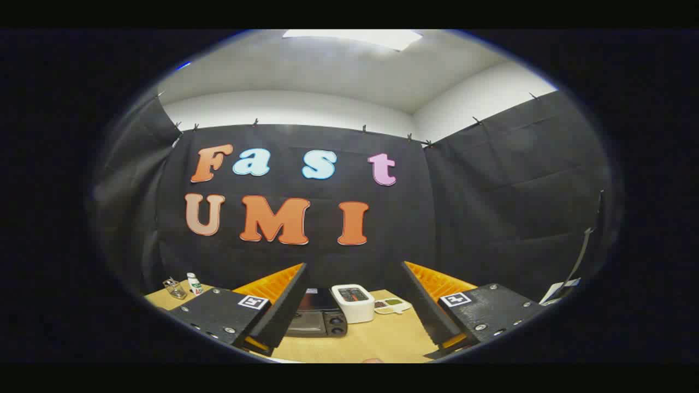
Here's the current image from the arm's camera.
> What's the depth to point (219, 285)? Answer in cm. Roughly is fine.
approximately 67 cm
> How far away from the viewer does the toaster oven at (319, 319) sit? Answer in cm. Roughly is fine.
approximately 39 cm
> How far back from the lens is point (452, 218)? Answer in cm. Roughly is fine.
approximately 103 cm
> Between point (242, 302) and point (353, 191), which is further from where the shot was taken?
point (353, 191)
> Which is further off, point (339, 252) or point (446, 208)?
point (446, 208)
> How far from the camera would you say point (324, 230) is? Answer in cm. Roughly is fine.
approximately 91 cm
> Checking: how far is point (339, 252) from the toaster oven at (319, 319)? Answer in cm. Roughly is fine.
approximately 52 cm
